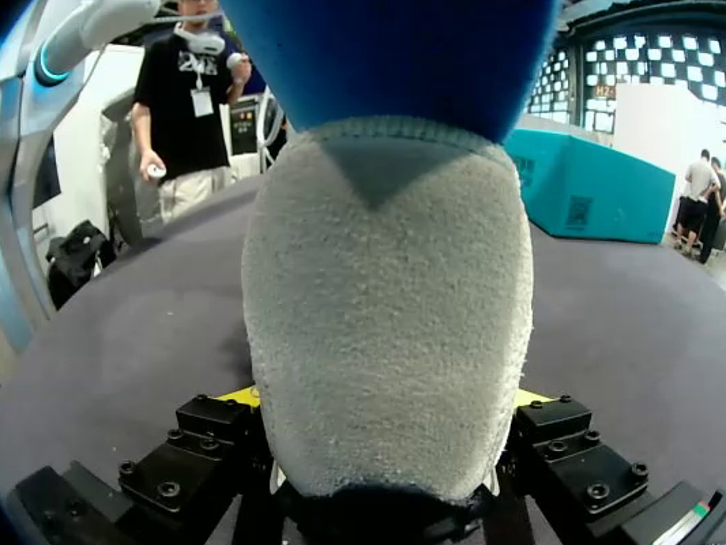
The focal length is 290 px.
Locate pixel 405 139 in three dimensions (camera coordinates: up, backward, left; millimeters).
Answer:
(24, -48, -7)

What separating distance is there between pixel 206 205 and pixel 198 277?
0.363 m

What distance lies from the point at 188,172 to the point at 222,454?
1.118m

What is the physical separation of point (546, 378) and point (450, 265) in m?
0.141

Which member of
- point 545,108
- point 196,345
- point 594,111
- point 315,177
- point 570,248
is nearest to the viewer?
point 315,177

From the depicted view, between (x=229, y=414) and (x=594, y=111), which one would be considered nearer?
(x=229, y=414)

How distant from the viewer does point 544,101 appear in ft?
15.756

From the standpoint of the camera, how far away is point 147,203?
79.16 inches

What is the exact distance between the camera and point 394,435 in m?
0.048

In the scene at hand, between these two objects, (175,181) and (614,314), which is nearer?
(614,314)

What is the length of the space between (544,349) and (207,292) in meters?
0.270

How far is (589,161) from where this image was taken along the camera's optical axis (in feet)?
0.871

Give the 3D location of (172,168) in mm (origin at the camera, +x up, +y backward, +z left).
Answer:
(380, -831, 703)

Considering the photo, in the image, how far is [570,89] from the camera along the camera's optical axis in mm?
4015

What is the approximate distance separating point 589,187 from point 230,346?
0.434 meters

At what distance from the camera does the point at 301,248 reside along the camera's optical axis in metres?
0.050

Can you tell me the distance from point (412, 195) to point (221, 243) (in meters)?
0.347

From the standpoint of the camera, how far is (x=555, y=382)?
130 mm

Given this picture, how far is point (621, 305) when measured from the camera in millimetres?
181

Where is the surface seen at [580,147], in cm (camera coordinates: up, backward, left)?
(16.1, -25.9, -27.0)

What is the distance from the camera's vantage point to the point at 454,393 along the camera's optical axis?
4.8 centimetres

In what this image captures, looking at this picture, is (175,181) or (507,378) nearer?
(507,378)

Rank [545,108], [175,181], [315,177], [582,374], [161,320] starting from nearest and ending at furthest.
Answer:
[315,177]
[582,374]
[161,320]
[175,181]
[545,108]
